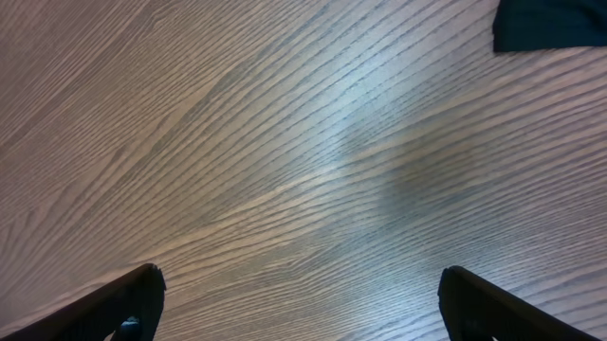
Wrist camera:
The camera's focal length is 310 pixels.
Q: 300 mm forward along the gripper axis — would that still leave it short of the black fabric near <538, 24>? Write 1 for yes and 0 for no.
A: 0
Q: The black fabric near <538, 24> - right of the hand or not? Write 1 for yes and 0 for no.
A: 1
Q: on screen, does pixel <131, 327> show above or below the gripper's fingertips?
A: below
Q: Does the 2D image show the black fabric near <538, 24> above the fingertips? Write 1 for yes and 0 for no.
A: 1
